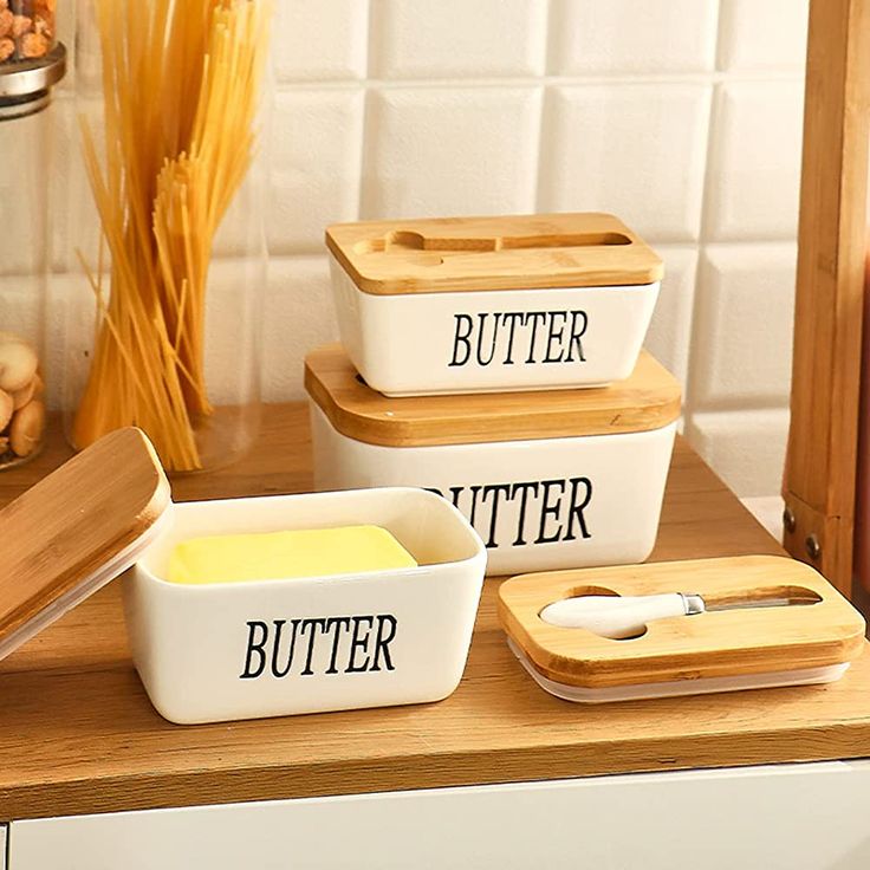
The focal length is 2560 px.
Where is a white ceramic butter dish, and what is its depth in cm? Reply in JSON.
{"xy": [511, 459], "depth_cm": 112.0}
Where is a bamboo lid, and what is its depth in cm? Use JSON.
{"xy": [486, 408], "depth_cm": 112.1}
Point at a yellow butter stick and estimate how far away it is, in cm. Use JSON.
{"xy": [287, 554], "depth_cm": 103.6}
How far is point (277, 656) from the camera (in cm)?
100.6
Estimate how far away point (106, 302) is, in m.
1.241
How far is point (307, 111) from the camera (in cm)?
128.9
